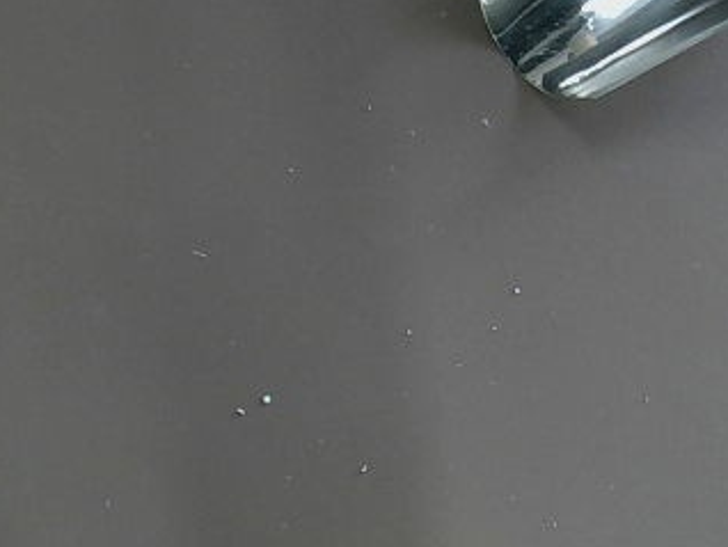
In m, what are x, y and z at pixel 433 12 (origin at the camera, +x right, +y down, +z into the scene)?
(0.026, -0.097, 0.395)

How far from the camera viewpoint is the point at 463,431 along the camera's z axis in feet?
1.276

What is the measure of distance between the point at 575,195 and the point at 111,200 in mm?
177

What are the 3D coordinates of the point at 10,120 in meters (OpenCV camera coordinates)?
(-0.136, -0.059, 0.425)

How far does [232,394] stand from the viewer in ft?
1.331

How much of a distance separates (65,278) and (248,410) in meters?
0.088

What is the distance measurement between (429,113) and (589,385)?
11.7cm

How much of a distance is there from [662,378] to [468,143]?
0.368 feet

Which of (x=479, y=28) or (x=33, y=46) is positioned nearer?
(x=479, y=28)

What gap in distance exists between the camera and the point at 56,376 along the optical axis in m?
0.419

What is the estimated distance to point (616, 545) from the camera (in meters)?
0.378

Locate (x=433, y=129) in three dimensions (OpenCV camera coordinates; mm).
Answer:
(26, -54, 394)

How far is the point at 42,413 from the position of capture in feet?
1.376

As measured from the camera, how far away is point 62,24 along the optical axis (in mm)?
422

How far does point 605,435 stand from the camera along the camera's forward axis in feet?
1.245

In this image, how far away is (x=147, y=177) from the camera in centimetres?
41.4

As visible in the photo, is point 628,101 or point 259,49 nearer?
point 628,101

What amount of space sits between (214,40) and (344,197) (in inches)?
3.09

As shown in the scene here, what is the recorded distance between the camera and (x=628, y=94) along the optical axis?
1.250 ft

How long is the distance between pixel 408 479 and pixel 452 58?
157 millimetres

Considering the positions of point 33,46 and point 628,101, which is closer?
point 628,101
